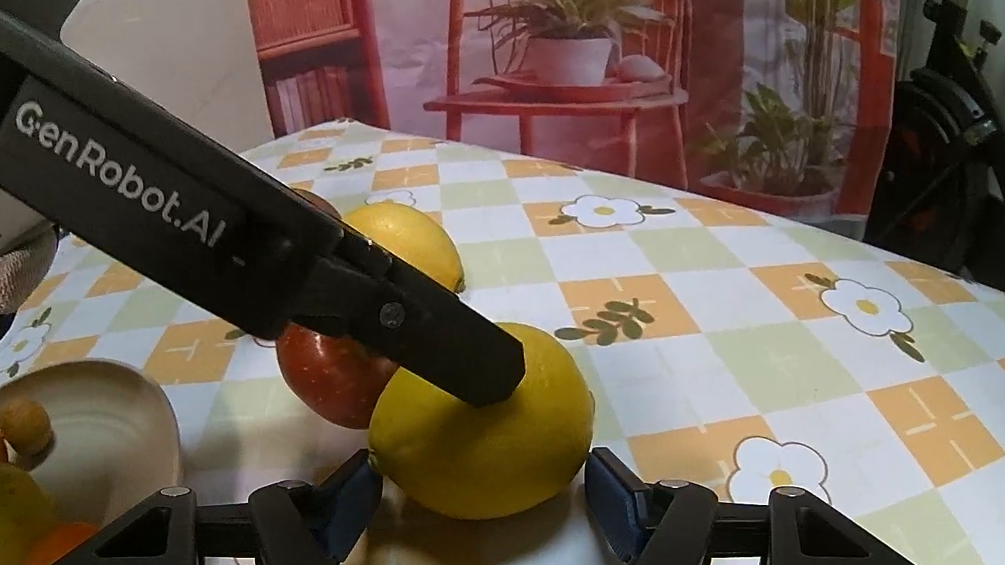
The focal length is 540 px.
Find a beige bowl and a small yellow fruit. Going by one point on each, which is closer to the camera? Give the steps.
Beige bowl: pixel (113, 451), depth ≈ 17.9 cm
Small yellow fruit: pixel (463, 461), depth ≈ 12.0 cm
Comparison: 12.0 < 17.9
Closer to the camera: small yellow fruit
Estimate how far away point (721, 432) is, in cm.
17.8
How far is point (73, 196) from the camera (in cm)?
5.1
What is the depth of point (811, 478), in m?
0.15
